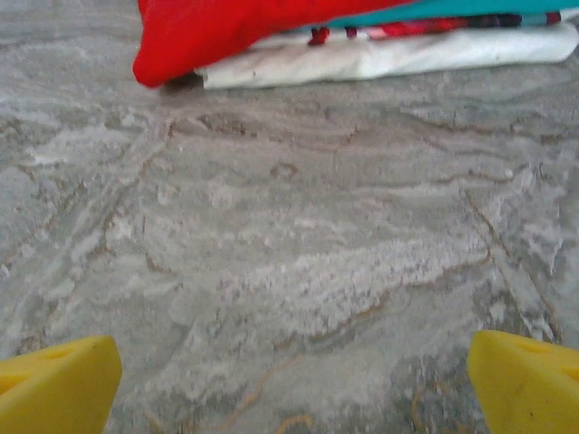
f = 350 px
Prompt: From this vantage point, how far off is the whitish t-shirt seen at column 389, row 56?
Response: ~0.234 m

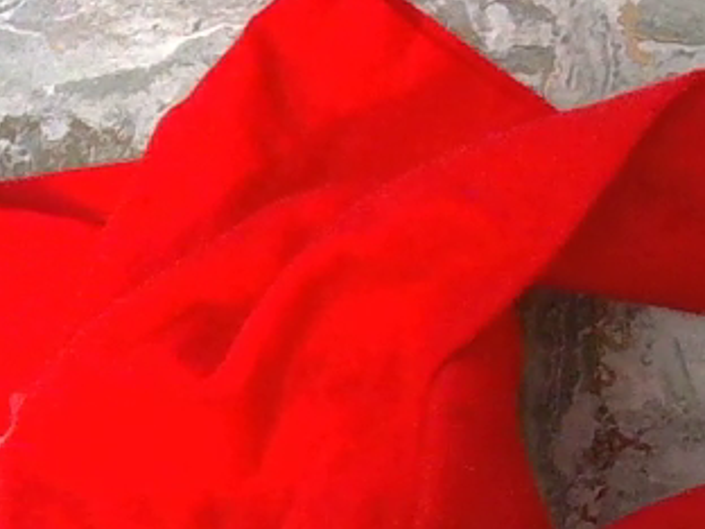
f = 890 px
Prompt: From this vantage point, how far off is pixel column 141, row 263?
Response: ~0.216 m

